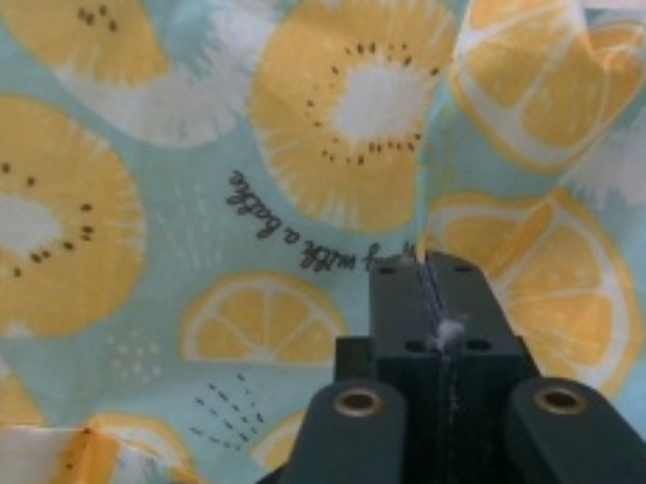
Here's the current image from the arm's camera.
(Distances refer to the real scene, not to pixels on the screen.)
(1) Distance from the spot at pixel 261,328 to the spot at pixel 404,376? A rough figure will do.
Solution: 3 inches
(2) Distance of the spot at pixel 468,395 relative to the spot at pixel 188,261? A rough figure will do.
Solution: 4 inches
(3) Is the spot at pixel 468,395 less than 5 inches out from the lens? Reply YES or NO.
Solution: YES
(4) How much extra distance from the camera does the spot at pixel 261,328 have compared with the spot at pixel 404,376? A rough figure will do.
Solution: 3 inches
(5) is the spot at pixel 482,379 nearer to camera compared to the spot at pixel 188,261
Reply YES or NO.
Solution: YES
